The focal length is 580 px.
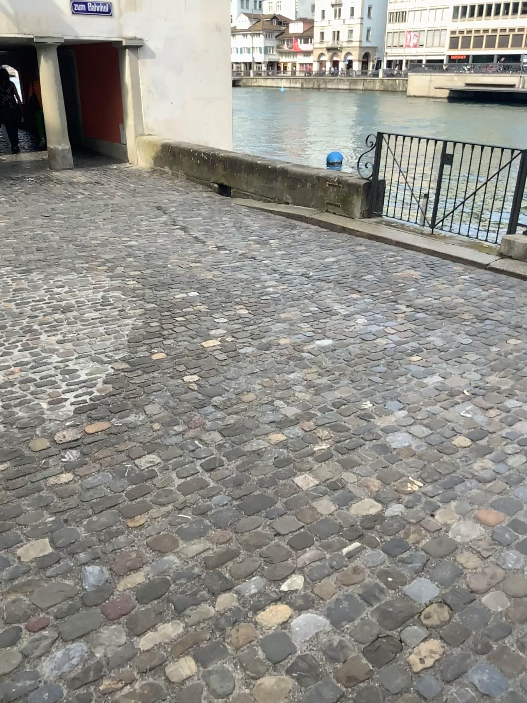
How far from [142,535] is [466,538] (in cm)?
119

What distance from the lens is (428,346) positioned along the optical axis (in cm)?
384

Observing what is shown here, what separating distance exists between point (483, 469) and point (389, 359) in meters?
1.18

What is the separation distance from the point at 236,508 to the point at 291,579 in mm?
419

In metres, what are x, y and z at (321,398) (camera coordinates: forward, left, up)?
(3.14, -0.32, -0.29)

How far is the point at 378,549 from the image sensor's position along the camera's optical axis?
2.10 metres

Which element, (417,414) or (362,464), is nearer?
(362,464)

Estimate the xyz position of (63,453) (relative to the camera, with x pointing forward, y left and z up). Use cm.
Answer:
(262, 90, -49)

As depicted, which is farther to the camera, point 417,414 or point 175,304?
point 175,304

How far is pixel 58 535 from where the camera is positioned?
2.13 m

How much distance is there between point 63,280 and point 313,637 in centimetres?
389

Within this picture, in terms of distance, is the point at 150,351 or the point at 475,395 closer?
the point at 475,395

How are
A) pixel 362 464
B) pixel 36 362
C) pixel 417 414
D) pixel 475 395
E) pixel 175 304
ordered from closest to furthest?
pixel 362 464 → pixel 417 414 → pixel 475 395 → pixel 36 362 → pixel 175 304

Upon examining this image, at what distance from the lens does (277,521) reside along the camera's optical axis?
7.31 ft

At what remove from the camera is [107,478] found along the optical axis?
2455 mm

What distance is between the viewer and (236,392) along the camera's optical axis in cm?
317

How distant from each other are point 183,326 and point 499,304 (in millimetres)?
2553

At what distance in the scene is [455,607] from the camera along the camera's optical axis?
185cm

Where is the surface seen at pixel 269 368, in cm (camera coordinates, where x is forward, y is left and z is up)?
(348, -4, -14)

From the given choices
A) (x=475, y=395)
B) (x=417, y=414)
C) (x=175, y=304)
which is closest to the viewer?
(x=417, y=414)

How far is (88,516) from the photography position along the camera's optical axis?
7.31 ft

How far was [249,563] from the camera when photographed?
2027 millimetres

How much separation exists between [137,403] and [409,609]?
171 centimetres
